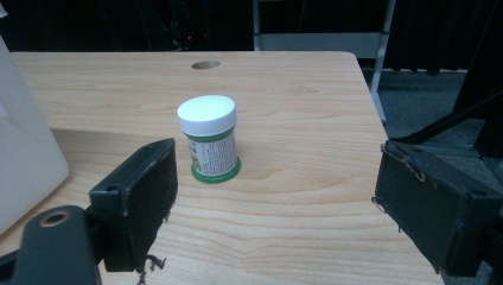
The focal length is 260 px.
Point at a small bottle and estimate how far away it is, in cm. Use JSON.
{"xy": [207, 113], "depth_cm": 17.0}
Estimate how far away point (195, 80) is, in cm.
37.7
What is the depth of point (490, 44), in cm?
109.3
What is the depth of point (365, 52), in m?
1.423
